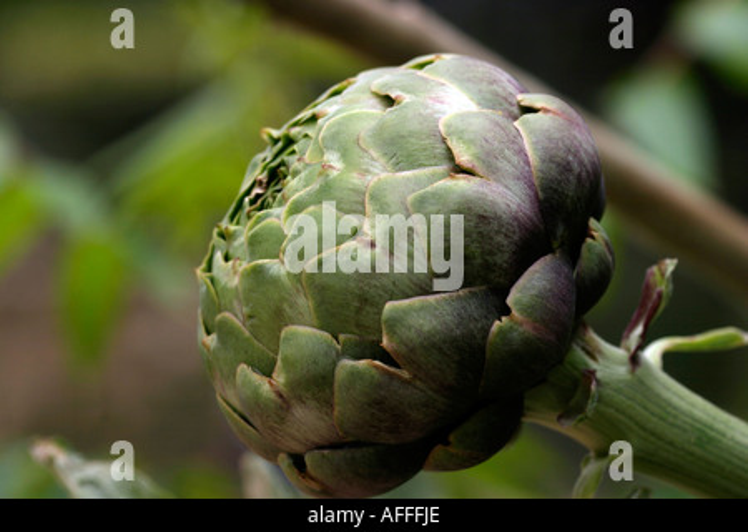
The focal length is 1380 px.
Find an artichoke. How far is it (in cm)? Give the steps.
Location: (391, 291)
Edges: (268, 458), (534, 95)
Span in the image = sqrt((534 - 268)**2 + (458 - 95)**2) = 450 px
True span ~ 10.0 cm
Distance from the camera = focal length * true span / span in the image = 1380 * 10.0 / 450 = 30.7 cm
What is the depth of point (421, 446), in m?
0.311
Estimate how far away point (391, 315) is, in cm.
29.8
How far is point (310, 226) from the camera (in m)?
0.307
